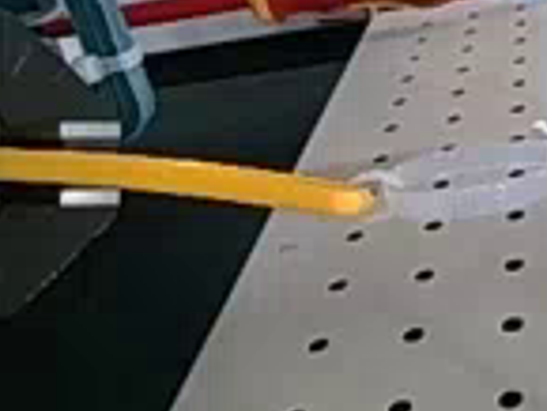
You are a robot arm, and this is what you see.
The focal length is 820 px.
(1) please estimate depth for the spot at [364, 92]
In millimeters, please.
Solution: Its depth is about 423 mm.
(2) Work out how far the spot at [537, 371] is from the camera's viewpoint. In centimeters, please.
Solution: 21.3 cm.
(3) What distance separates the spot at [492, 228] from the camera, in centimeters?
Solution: Roughly 27.9 cm from the viewpoint.
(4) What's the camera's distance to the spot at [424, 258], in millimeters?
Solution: I'd estimate 276 mm.
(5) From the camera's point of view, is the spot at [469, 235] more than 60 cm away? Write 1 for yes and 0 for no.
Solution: 0
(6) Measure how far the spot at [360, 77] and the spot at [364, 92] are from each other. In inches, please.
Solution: About 0.9 in.
